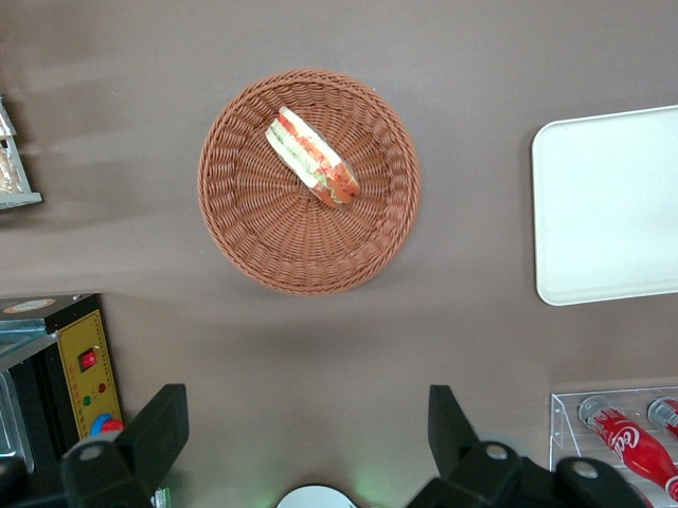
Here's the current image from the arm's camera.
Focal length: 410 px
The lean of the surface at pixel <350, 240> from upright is 82 deg.
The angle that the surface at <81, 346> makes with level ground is 89 deg.
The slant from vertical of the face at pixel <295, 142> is 44 deg.
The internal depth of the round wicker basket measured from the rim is 4.6 cm.
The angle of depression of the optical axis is 79 deg.
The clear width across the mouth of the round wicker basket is 27.5 cm.
